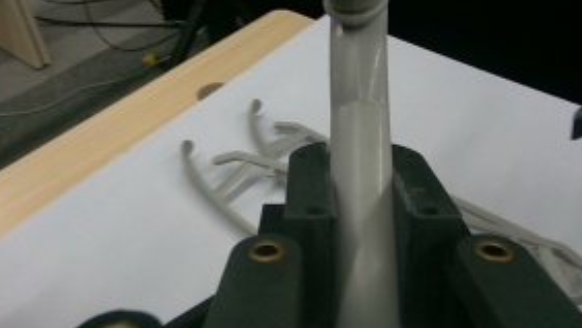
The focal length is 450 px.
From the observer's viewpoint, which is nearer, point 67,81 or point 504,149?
point 504,149

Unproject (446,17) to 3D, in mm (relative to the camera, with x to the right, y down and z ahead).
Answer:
(365, -343, 1014)

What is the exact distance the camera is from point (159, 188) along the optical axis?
432mm

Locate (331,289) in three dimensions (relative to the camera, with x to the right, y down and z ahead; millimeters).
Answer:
(8, 23, 83)

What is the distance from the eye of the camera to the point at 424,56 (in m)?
0.610

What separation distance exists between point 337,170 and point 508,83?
1.852ft

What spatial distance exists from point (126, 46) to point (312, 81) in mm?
1362

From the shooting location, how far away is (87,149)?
0.489 meters

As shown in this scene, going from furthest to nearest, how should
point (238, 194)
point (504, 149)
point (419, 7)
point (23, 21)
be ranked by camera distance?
point (23, 21) → point (419, 7) → point (504, 149) → point (238, 194)

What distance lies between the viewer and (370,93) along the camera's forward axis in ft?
0.348

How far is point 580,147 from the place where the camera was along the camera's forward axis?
49.3 centimetres

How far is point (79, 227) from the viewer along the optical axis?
39.9cm

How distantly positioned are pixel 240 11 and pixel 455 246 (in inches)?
59.06

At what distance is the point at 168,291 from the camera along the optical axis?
361 millimetres

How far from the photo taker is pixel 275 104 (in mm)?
526

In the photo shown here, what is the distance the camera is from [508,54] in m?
0.970

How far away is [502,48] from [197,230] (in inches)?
33.81

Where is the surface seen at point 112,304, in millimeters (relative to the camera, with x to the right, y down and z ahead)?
(-136, 107, 351)

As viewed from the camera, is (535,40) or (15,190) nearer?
(15,190)

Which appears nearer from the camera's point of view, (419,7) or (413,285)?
(413,285)

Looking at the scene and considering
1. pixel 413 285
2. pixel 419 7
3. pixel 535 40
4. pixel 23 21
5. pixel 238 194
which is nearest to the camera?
pixel 413 285

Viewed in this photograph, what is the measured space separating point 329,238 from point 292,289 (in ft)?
0.057

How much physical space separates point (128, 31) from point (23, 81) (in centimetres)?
42.7
